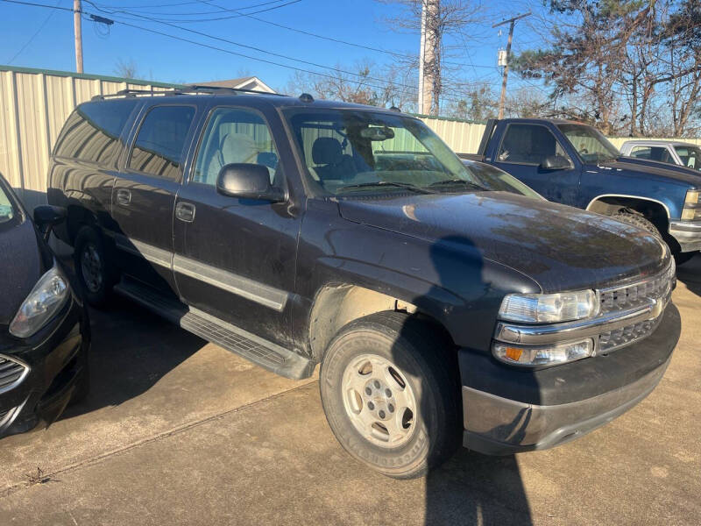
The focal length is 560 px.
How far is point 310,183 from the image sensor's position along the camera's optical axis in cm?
323

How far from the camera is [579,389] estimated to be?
237 cm

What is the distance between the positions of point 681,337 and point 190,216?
14.5 ft

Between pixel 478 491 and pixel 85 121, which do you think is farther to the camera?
pixel 85 121

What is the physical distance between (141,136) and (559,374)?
3.58m

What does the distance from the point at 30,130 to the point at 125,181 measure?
11.5 feet

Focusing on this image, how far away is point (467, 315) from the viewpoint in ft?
7.96

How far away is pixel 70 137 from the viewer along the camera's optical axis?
5.32m

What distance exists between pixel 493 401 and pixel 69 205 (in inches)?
173

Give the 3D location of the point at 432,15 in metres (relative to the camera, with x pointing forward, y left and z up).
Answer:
(16.48, -2.43, 7.33)

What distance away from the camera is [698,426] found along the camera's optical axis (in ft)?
11.6

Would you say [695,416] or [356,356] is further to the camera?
[695,416]

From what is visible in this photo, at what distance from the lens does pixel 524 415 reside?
2303 millimetres

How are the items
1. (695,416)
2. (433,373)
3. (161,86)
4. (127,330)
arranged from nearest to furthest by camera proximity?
(433,373) → (695,416) → (127,330) → (161,86)

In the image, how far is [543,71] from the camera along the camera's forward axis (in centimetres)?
2467

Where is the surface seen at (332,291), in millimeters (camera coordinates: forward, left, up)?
(3059, 99, -157)

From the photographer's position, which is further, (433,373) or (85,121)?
(85,121)

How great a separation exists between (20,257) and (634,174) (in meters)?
6.51

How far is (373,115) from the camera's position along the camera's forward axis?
4.01 m

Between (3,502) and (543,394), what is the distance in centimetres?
249

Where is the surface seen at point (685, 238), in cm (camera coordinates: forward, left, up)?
(651, -392, 29)

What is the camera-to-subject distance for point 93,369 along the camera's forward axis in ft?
13.2

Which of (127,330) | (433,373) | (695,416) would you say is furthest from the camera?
(127,330)
